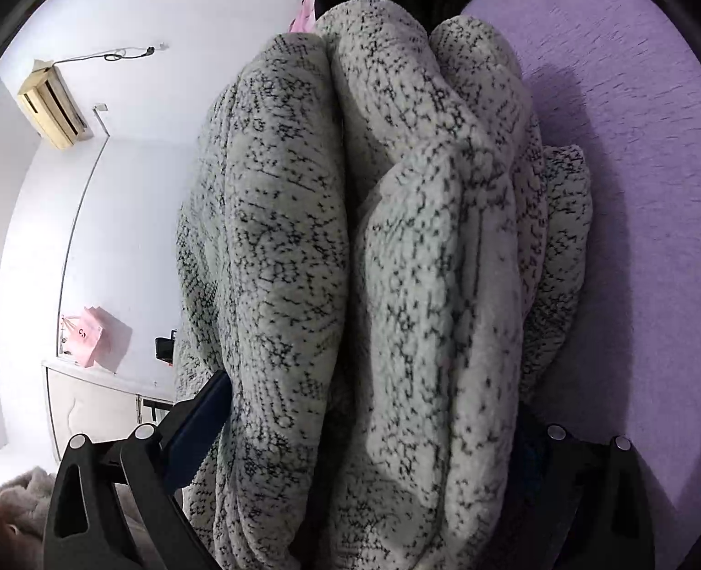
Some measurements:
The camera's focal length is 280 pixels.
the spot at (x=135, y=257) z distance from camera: 1.45 meters
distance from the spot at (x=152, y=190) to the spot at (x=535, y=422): 2.13 meters
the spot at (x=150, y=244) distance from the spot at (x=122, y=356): 0.77 meters
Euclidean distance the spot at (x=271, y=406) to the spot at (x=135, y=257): 1.97 meters
